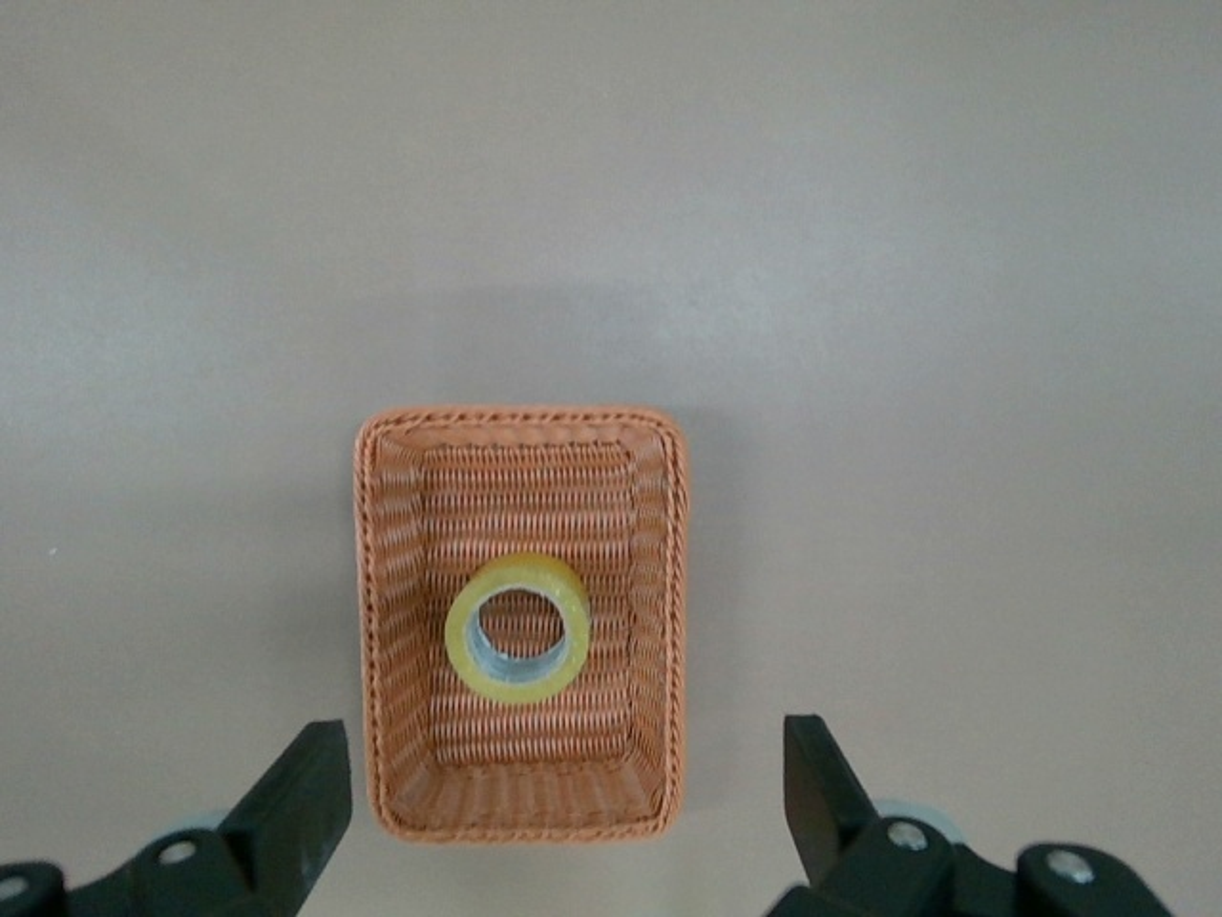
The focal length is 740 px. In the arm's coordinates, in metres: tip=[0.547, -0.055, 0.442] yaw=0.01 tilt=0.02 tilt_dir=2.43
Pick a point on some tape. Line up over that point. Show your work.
Tape: at (466, 639)
Going straight down, the gripper lands at: (607, 481)
Offset right in the image ≈ -0.110 m
Offset up in the image ≈ -0.118 m
Image right, in the arm's axes = (cos(yaw), sin(yaw)) = (cos(0.01), sin(0.01)) = (1.000, 0.010)
Image up, in the arm's axes = (-sin(yaw), cos(yaw)) = (-0.010, 1.000)
Move = offset right × image right + offset up × image up = -0.110 × (1.000, 0.010) + (-0.118) × (-0.010, 1.000) = (-0.109, -0.119) m
New position = tip + move = (0.547, -0.055) + (-0.109, -0.119) = (0.438, -0.174) m
Length of the move = √((-0.109)² + (-0.119)²) = 0.161 m
Lined up before the move (within 0.02 m)? 0.161 ≥ 0.02, so no
